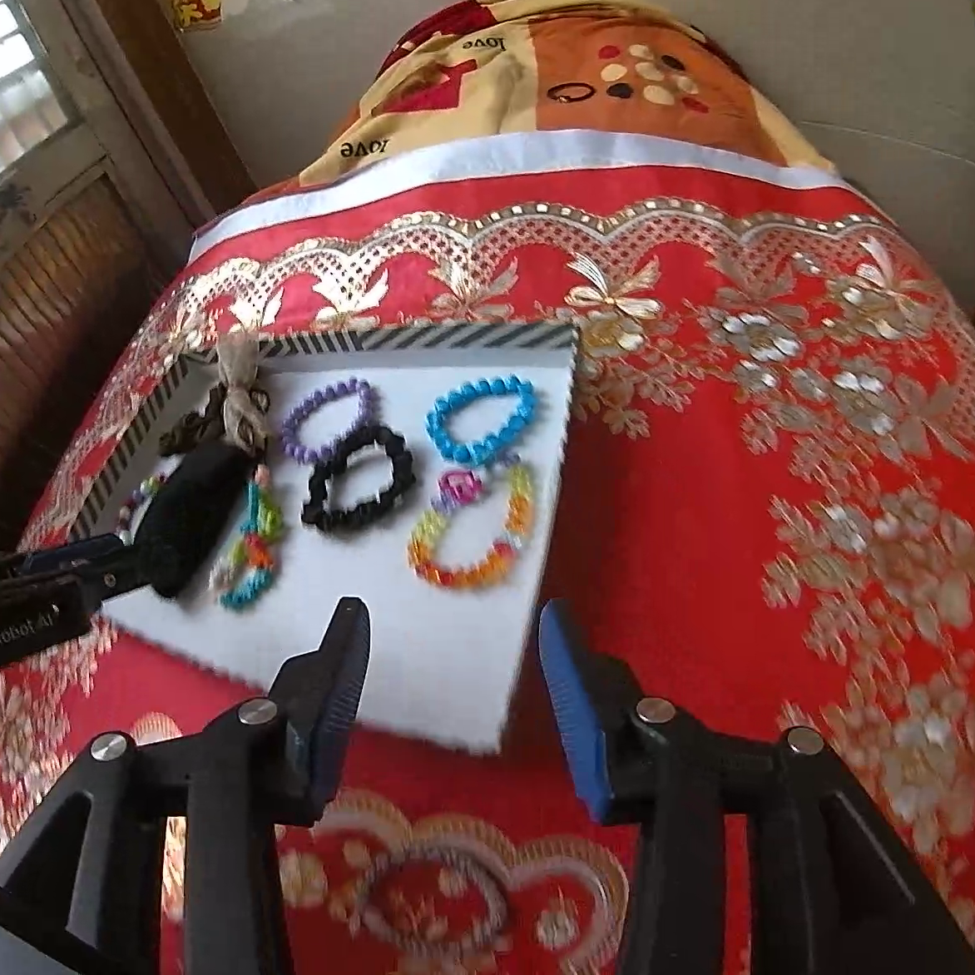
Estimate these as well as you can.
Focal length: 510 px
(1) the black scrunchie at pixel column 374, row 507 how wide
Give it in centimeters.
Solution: Roughly 7.0cm.
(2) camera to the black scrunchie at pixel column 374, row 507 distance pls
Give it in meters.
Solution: Close to 0.273m.
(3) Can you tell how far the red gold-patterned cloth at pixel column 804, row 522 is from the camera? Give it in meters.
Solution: Maybe 0.208m.
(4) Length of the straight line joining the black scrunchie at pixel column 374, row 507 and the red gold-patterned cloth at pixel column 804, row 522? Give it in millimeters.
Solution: It's about 225mm.
